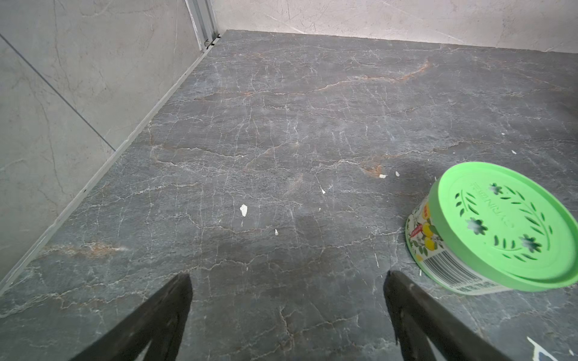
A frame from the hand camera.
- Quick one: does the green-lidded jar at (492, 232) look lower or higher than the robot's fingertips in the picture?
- Higher.
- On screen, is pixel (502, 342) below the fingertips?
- Yes.
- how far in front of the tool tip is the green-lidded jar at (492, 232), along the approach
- About 1.9 centimeters.
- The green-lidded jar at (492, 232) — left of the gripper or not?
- No
